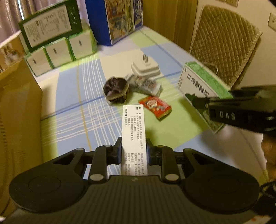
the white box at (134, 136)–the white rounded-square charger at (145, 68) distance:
22.1 centimetres.
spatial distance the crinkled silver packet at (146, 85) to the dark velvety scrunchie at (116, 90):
7.2 centimetres.
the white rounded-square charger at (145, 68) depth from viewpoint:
30.9 centimetres.
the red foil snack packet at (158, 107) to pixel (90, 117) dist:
14.0 centimetres.
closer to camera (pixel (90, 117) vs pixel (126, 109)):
Pixel (126, 109).
